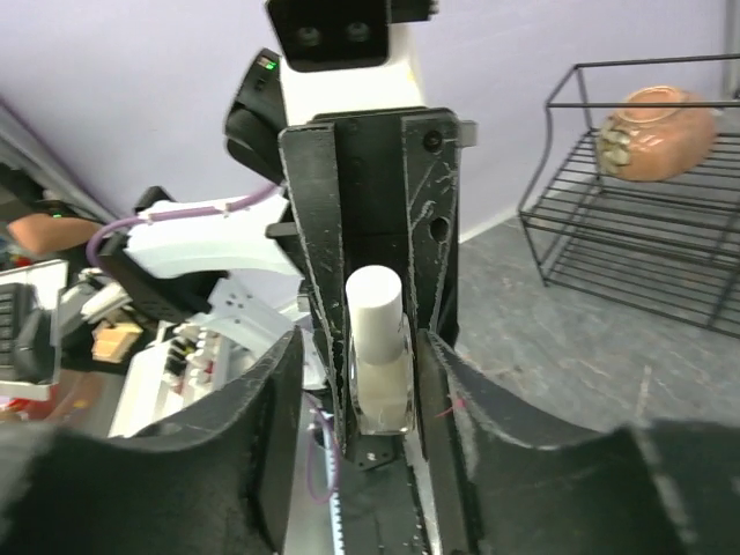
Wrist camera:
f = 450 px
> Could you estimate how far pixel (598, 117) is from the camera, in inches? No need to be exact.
It's 31 inches away.
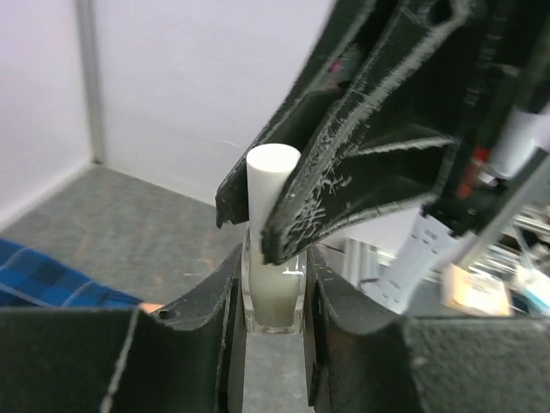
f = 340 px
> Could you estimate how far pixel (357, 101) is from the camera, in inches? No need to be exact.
It's 4 inches away.
